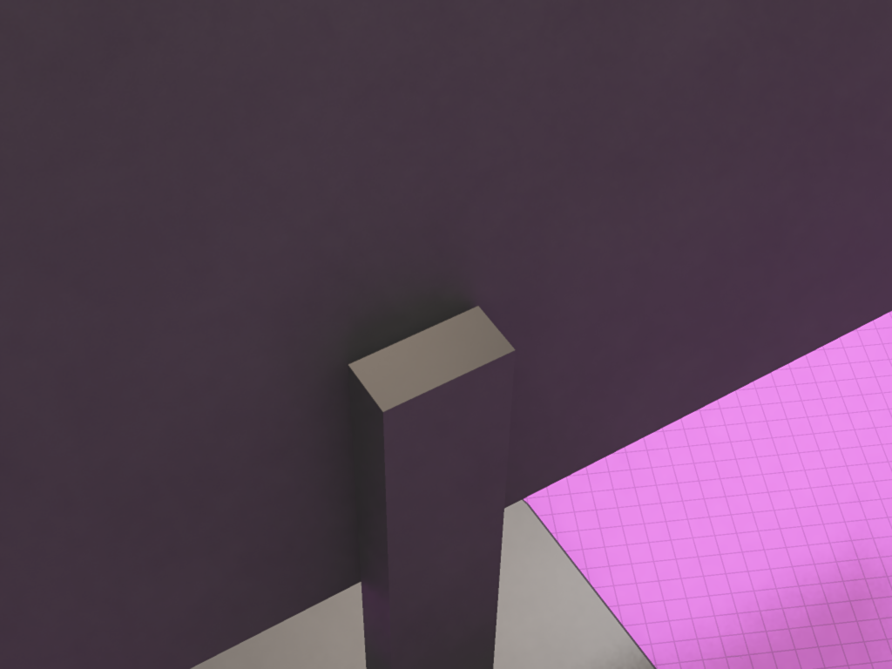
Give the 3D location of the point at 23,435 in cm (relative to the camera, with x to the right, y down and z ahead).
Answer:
(-13.3, 3.2, 48.4)

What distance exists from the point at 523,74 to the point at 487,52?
0.02 metres

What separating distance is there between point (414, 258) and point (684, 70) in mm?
117

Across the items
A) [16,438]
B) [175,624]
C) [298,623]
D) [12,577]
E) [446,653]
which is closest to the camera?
[16,438]

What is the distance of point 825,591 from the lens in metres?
0.81

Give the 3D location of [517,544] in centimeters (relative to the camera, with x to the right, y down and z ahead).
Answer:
(3.8, 11.2, 81.9)

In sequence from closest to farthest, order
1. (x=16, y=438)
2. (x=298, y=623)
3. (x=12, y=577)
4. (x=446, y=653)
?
1. (x=16, y=438)
2. (x=12, y=577)
3. (x=446, y=653)
4. (x=298, y=623)

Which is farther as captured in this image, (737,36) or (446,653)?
(446,653)

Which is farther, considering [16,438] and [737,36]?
[737,36]

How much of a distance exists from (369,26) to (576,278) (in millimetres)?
178

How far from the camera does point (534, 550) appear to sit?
817mm

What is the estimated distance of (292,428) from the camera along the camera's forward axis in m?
0.56

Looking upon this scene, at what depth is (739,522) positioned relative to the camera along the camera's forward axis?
0.84m

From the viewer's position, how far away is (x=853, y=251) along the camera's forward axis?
2.305 feet

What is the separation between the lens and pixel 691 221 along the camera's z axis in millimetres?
611

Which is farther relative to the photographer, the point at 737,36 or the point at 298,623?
the point at 298,623

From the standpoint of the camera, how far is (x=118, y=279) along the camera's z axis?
46.0 centimetres

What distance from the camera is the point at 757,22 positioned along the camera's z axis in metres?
0.55

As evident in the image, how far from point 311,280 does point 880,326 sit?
0.53 metres

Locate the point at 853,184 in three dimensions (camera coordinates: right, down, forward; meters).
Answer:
(0.175, -0.065, 0.661)

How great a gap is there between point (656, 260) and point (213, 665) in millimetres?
320

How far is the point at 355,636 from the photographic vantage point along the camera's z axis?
0.78 meters

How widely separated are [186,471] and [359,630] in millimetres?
267
